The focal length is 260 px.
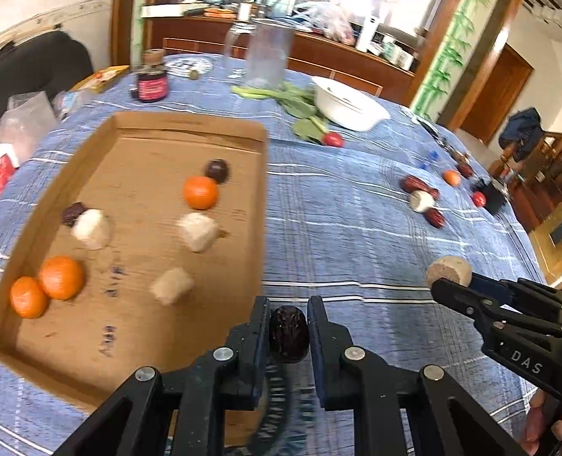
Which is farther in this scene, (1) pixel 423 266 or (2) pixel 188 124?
(2) pixel 188 124

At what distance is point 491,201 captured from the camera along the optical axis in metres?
0.38

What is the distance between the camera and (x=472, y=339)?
0.674ft

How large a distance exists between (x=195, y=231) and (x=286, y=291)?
8.6 centimetres

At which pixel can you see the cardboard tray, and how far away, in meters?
(189, 124), 0.283 meters

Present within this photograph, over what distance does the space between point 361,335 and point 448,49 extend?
1.24m

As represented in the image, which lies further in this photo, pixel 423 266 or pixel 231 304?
pixel 423 266

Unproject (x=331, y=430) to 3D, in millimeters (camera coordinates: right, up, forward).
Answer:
(34, -140, 136)

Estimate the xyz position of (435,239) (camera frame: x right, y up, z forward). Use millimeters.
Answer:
(199, -14, 292)

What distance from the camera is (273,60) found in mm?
395

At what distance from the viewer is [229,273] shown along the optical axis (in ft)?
0.66

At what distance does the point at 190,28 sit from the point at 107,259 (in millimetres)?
1097

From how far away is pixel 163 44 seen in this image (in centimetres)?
88.8

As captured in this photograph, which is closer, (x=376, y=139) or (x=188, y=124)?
(x=188, y=124)

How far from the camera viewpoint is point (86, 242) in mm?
167

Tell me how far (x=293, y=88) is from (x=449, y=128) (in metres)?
0.89

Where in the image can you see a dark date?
(288, 334)

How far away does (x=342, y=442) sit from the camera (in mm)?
130

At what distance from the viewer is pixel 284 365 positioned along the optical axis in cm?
16.6
